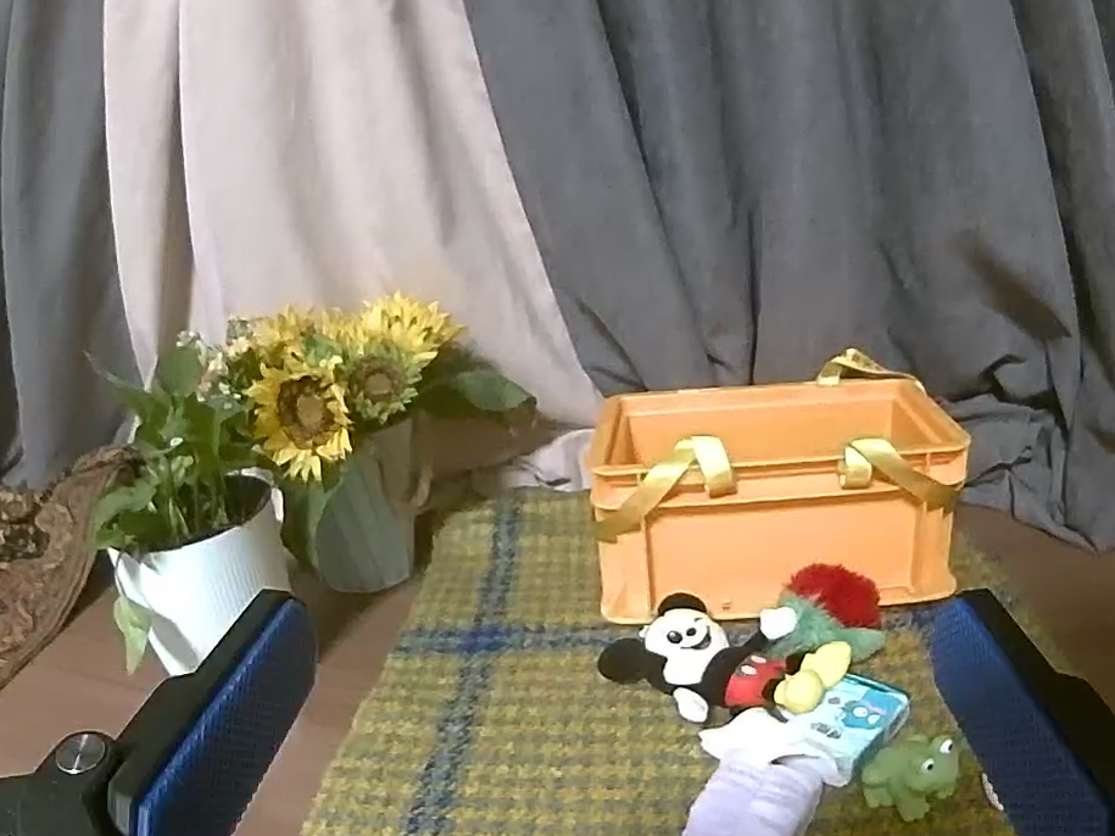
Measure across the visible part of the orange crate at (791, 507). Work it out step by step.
True size ≈ 27.4 cm
Opposite edges: (593, 511), (957, 488)
Size in the image = √((957 − 593)² + (511 − 488)²) = 365 px
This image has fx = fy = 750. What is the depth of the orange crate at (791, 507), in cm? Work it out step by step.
Depth = focal length × true size ÷ size in the image = 750 × 27.4 ÷ 365 = 56.3 cm
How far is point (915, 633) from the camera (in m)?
0.52
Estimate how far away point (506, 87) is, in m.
0.70
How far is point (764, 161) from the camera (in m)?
0.67
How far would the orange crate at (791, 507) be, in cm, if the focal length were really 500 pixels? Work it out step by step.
Depth = focal length × true size ÷ size in the image = 500 × 27.4 ÷ 365 = 37.5 cm
